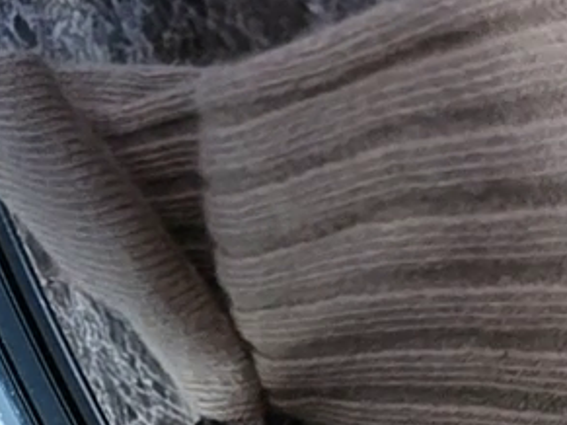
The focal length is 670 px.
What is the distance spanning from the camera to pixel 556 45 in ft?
0.163

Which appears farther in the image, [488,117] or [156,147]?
[156,147]

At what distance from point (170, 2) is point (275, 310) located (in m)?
0.040

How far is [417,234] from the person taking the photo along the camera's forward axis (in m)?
0.064

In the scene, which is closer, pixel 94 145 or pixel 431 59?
pixel 431 59

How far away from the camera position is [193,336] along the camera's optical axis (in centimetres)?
8.5

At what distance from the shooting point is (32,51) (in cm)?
10.7

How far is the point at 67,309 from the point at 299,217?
0.244ft

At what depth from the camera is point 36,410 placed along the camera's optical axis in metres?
0.168

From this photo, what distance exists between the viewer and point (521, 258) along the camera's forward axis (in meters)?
0.057

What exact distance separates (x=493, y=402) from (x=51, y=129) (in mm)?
60

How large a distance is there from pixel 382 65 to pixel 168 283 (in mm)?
40

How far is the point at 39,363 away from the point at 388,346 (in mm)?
108

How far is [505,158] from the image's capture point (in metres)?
0.056

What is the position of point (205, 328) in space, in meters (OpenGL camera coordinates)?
(-0.010, -0.015, -0.085)

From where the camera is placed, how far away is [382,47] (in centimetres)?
6.1

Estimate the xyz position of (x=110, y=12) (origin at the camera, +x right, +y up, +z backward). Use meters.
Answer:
(-0.024, 0.028, -0.089)

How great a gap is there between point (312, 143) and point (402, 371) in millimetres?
26

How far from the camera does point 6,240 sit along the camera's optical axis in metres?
0.139

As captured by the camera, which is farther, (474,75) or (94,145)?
(94,145)

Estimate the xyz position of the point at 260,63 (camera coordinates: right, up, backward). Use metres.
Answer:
(-0.002, 0.016, -0.070)
